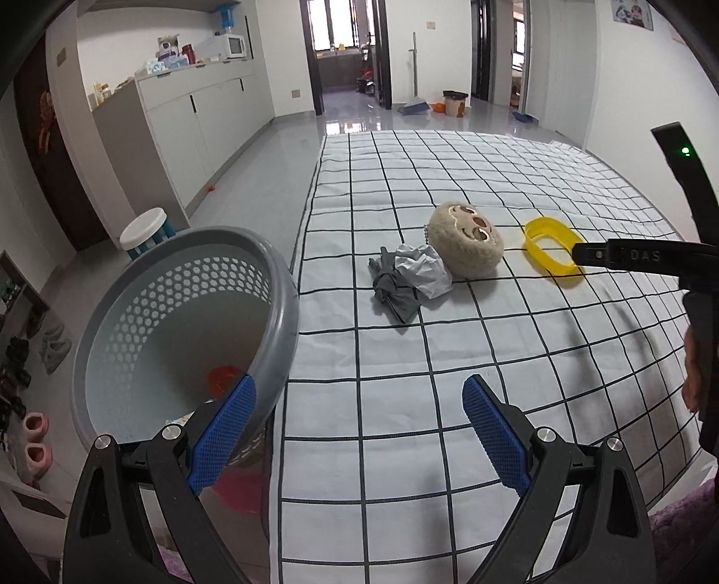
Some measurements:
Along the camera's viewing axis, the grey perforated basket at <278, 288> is 19.7 centimetres out.
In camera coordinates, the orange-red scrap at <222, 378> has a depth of 34.2 centimetres.
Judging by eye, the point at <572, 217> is 27.8 centimetres from the camera.
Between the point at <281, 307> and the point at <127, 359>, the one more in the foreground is the point at <281, 307>.
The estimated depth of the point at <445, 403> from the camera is 15.5 centimetres.
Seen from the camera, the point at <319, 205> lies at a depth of 30.7 centimetres.
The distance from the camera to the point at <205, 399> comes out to 37.3 centimetres.
